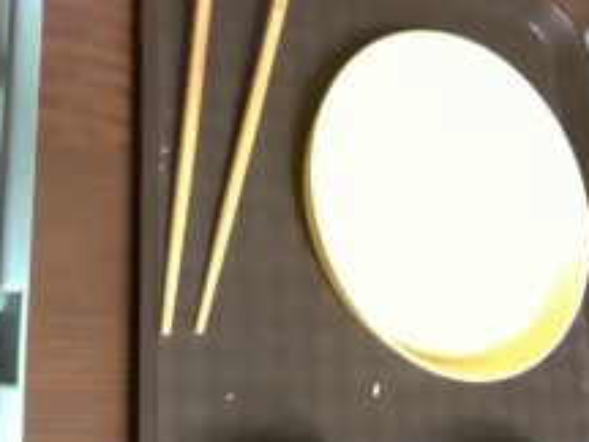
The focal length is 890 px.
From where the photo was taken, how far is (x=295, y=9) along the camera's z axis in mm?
480

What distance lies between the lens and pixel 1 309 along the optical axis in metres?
0.279

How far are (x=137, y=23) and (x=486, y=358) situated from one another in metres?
0.250

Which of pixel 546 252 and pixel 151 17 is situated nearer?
pixel 151 17

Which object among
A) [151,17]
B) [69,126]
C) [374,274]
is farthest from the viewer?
[374,274]

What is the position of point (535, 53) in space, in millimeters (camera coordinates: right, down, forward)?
(141, -102, 576)

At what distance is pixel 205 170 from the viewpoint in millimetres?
430

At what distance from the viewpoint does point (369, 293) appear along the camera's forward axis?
467mm

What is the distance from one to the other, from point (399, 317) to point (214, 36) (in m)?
0.171

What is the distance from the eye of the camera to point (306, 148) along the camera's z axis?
1.501 feet

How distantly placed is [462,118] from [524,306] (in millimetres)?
108

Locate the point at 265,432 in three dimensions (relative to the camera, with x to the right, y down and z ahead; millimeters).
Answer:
(-15, 98, 423)

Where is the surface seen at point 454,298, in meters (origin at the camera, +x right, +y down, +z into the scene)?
(0.080, 0.040, 0.498)

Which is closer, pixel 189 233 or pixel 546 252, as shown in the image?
pixel 189 233

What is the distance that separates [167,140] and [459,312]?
18.5cm

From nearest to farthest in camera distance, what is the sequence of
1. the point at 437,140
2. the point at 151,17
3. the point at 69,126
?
the point at 69,126 → the point at 151,17 → the point at 437,140

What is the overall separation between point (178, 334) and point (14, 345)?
0.140 m

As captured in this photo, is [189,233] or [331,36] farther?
[331,36]

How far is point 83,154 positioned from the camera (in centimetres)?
39.5

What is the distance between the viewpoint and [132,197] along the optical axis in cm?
40.6

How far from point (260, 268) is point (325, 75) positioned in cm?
11.5

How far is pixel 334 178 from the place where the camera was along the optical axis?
467 millimetres

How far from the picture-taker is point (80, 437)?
37.2 centimetres
